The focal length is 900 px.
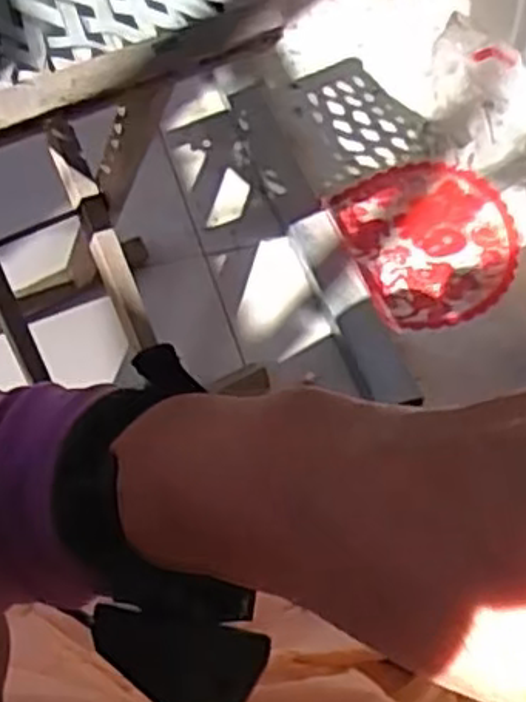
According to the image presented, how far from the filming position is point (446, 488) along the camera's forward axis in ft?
0.626

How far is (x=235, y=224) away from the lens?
4.033 feet

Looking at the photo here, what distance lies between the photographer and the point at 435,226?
120.4cm

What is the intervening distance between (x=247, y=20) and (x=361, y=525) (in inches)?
21.37

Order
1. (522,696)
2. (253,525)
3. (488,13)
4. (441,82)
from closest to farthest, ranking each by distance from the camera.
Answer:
(522,696), (253,525), (441,82), (488,13)

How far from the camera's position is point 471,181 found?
1.209m

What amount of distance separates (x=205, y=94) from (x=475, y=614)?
1.333 meters

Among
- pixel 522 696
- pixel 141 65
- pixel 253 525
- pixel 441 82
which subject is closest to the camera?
pixel 522 696

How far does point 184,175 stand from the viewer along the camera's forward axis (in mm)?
1329

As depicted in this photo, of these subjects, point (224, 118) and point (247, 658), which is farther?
point (224, 118)

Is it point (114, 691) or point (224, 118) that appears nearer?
point (114, 691)

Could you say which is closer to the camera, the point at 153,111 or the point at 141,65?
the point at 141,65

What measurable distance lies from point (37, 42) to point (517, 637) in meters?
0.655

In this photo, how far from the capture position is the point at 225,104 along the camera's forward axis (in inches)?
56.25

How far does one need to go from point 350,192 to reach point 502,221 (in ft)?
0.678

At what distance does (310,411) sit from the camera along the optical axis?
0.226m

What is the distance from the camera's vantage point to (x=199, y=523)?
0.222 meters

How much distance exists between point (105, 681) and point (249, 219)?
69.1 cm

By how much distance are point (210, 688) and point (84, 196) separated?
680 mm

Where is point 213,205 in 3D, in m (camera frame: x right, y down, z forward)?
(-0.068, -0.193, 1.233)

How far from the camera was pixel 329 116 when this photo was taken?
141.7cm

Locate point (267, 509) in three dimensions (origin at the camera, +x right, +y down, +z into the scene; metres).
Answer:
(0.001, 0.037, 0.206)

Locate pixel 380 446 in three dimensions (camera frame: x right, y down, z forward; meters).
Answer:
(0.027, 0.022, 0.208)
